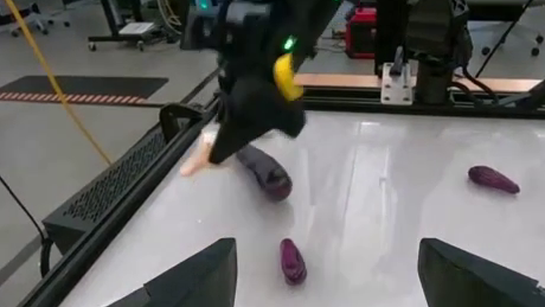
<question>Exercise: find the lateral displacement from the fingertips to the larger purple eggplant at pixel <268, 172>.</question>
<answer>Left: 4.5 cm</answer>
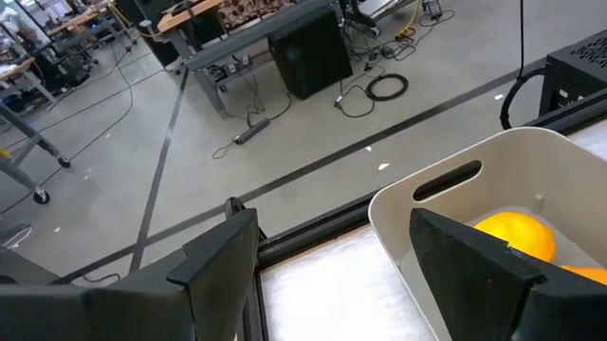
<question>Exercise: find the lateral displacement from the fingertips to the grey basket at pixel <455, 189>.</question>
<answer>Right: 10.9 cm</answer>
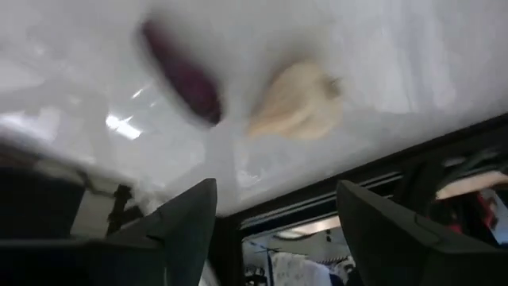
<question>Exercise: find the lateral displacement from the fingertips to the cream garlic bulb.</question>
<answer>Right: 1.1 cm</answer>
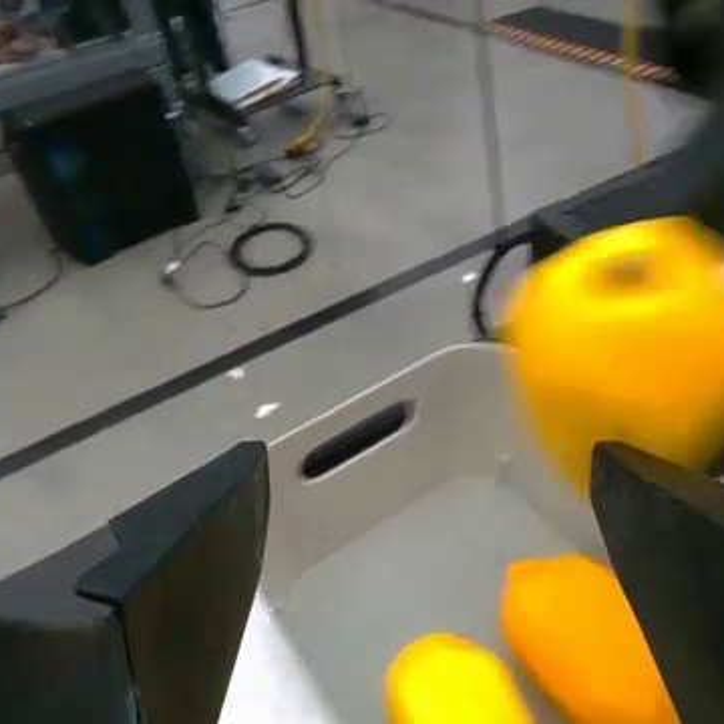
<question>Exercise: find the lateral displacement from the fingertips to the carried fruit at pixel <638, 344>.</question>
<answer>Right: 3.8 cm</answer>
